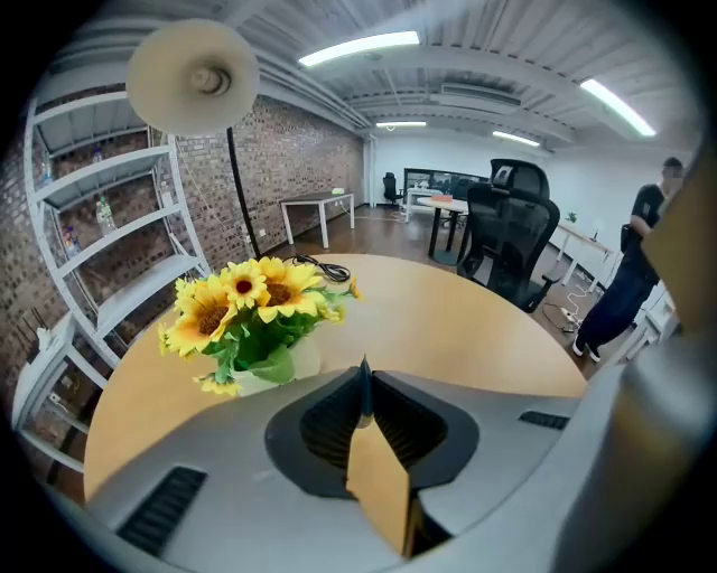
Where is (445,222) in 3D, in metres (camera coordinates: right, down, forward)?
(2.067, -1.466, 3.824)

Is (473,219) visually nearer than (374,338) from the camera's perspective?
No

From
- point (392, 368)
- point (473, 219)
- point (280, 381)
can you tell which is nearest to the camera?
point (280, 381)

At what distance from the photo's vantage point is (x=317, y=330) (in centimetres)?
29.8

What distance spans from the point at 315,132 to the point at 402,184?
3161 millimetres

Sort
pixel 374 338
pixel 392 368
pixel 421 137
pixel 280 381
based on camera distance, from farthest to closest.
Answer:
pixel 421 137, pixel 374 338, pixel 392 368, pixel 280 381

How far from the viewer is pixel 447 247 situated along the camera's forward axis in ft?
7.819

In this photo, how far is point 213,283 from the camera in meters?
0.131

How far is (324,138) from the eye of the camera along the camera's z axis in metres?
2.888

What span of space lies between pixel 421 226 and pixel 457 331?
3.737m

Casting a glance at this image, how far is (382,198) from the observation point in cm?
530.7

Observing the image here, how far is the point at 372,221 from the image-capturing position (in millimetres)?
3876

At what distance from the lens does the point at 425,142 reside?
13.033 ft

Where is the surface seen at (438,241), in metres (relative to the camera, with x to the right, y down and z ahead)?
(1.336, -0.698, 2.761)

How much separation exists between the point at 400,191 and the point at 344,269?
18.178 ft

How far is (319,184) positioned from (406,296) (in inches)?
142.26

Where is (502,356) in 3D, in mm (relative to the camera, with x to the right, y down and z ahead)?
(246, 132, 231)

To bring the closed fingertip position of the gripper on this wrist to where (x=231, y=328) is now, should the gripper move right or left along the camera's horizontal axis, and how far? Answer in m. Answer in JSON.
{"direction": "left", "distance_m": 0.111}

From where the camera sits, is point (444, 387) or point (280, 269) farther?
point (280, 269)

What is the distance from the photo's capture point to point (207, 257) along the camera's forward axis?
1503 millimetres

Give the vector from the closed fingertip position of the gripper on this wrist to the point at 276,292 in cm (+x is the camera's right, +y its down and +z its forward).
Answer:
(-9.4, -4.2, 4.8)

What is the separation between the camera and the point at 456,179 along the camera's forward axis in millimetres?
4220

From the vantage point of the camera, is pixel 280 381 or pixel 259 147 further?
pixel 259 147

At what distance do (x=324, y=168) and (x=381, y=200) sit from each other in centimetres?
264.8

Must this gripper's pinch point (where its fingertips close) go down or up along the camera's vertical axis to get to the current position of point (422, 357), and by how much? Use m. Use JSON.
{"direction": "down", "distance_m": 0.069}

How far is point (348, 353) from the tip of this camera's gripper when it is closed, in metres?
0.165

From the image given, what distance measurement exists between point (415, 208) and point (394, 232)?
7.169 feet
